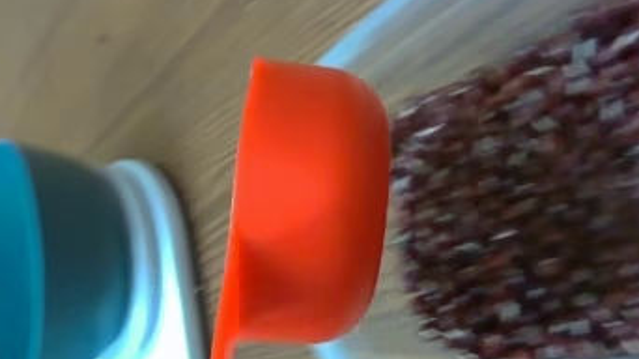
Q1. Tell me how far into the scene the surface at column 540, row 285 sits, measured from the camera. Answer in millimeters. Tell me briefly.
A1. About 181 millimetres from the camera.

Q2. Tell me which of the surface at column 62, row 227 and the scoop @ column 296, row 225 is more distant from the lens. Answer in a sentence.
A2. The surface at column 62, row 227, it's more distant.

Q3. What's the z-distance of the surface at column 425, row 98 from the camera? Answer in millimeters. Answer in a sentence.
A3. The surface at column 425, row 98 sits about 205 millimetres away.

Q4. Compared with the surface at column 327, row 189, is the surface at column 376, row 333 closer to the camera? True or false?
A4. False

Q5. Is the distance from the camera to the surface at column 350, row 111 greater than the distance to the surface at column 447, row 309? True or false?
A5. False

Q6. Give an estimate of the distance between the scoop @ column 296, row 225 and the surface at column 327, row 189. Answer in millimeters. Tell me briefly.
A6. Straight line: 9 millimetres.

Q7. Tell me the distance between the surface at column 425, row 98 and the surface at column 62, row 227. Answer in millimeters. Answer in a sentence.
A7. I'd say 222 millimetres.

